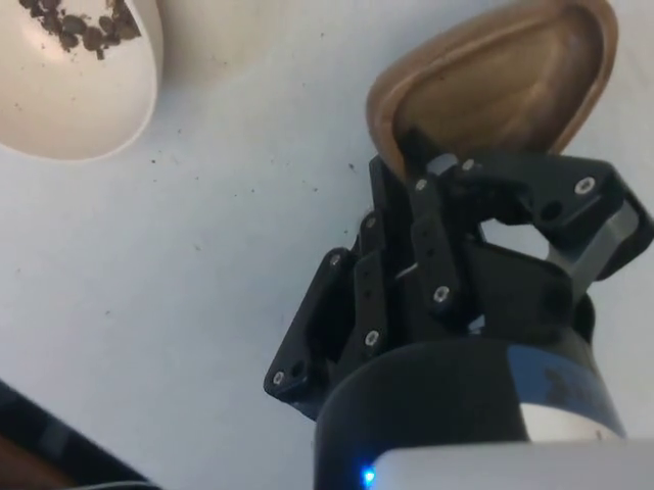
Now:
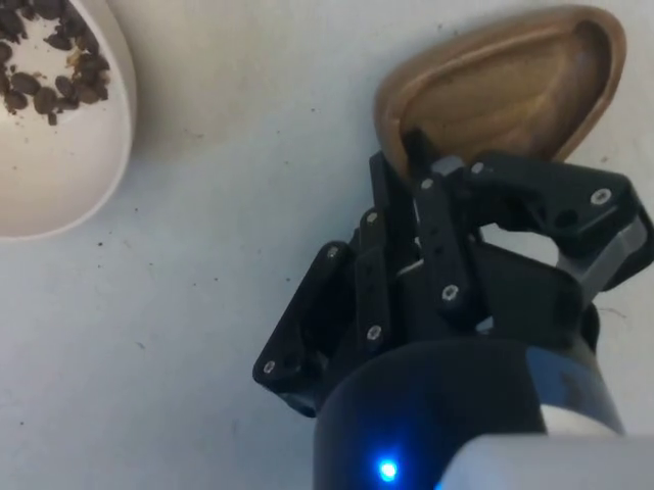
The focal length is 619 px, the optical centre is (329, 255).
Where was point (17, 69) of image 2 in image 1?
[67, 13]
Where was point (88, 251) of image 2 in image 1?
[143, 168]
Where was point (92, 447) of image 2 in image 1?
[166, 332]
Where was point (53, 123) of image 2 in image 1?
[101, 57]
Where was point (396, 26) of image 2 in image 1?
out of view
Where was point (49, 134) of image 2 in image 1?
[99, 68]
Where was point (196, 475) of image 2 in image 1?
[254, 356]
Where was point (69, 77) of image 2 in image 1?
[110, 16]
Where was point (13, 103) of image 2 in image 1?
[67, 42]
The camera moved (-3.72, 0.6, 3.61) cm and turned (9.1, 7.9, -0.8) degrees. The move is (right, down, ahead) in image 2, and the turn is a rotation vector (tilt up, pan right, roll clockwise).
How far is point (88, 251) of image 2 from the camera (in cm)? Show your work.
In image 1: (143, 168)
Lens distortion: small
Corrected for the turn = (143, 168) rotated by (-9.1, -7.9, 0.8) degrees = (48, 262)
Disparity in x = 48 - 88 = -40 px
Pixels from centre = 48 - 329 = -281 px
Depth = (focal length × move right - pixels from centre × move ahead) / disparity = (619 × (-3.72) - (-281) × 3.61) / (-40) = (-2302.68 - (-1014.41)) / (-40) = -1288.27 / (-40) = 32.2 cm
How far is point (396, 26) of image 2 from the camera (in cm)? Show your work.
In image 1: out of view, so can't triangulate
Depth by eye ≈ 24.5 cm
